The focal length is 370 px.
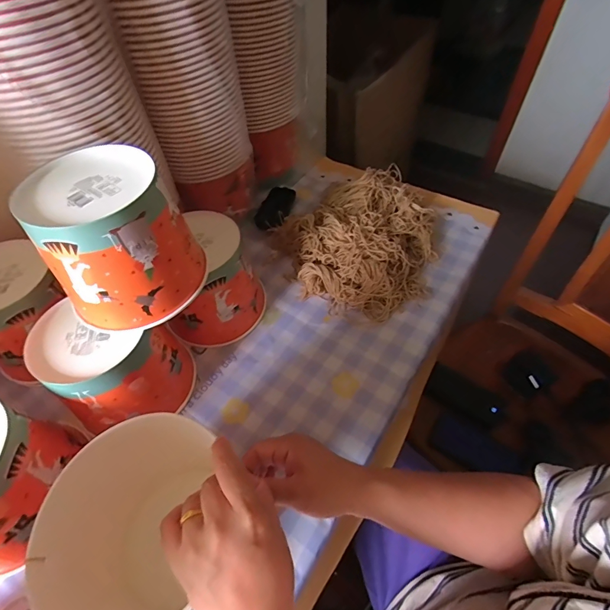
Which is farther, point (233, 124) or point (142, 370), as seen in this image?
point (233, 124)

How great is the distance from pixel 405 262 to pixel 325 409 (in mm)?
259

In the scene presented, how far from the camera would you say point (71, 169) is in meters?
0.37

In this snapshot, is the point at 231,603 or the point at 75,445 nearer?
the point at 231,603

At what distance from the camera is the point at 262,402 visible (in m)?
0.49

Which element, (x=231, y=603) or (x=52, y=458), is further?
(x=52, y=458)

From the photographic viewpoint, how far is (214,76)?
47.7 centimetres

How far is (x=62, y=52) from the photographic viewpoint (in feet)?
1.13

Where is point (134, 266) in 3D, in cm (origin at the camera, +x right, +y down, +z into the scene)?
(-16.6, -3.7, 35.5)

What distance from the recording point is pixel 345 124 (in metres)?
1.14

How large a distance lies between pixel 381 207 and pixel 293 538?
1.754 ft

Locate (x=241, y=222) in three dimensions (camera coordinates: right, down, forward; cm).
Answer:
(-11.5, -14.9, 66.0)

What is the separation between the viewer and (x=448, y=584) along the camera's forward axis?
41.6 cm

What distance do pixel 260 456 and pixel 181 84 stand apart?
0.46 m

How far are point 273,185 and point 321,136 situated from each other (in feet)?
1.60

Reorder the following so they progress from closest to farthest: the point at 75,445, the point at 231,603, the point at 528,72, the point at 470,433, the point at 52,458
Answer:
the point at 231,603 < the point at 52,458 < the point at 75,445 < the point at 470,433 < the point at 528,72

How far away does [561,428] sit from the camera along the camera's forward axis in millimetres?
726

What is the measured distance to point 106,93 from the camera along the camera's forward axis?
390mm

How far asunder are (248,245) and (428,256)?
12.15 inches

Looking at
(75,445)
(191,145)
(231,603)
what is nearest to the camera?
(231,603)

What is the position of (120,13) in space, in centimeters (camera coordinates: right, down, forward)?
(-20.2, -31.8, 40.0)

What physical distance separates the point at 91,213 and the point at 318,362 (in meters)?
0.33

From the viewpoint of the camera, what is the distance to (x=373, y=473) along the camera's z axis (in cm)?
34.5
